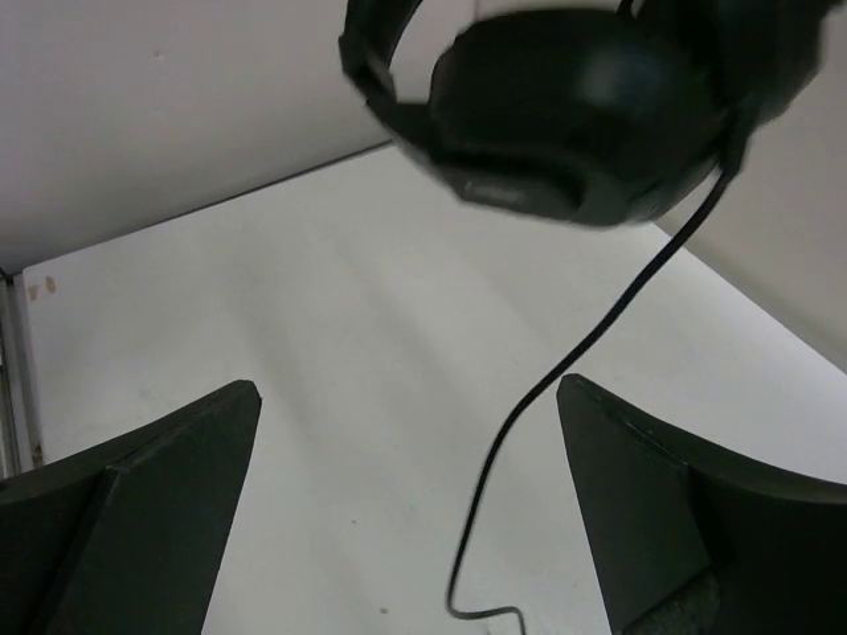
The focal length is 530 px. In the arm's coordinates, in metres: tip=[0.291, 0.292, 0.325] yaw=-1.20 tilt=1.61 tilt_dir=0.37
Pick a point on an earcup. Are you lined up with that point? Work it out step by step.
Earcup: pixel (582, 121)
Going straight down, the gripper lands at: (415, 630)
Offset right in the image ≈ 0.047 m
Offset up in the image ≈ 0.049 m
Image right, in the arm's axes = (cos(yaw), sin(yaw)) = (cos(-1.20), sin(-1.20)) = (0.362, -0.932)
Image up, in the arm's axes = (-sin(yaw), cos(yaw)) = (0.932, 0.362)
Move = offset right × image right + offset up × image up = 0.047 × (0.362, -0.932) + 0.049 × (0.932, 0.362) = (0.063, -0.026) m
Target = tip + move = (0.291, 0.292) + (0.063, -0.026) = (0.354, 0.266) m
Length of the move = √(0.063² + (-0.026)²) = 0.068 m
Lined up (within 0.02 m)? 0.068 ≥ 0.02, so no
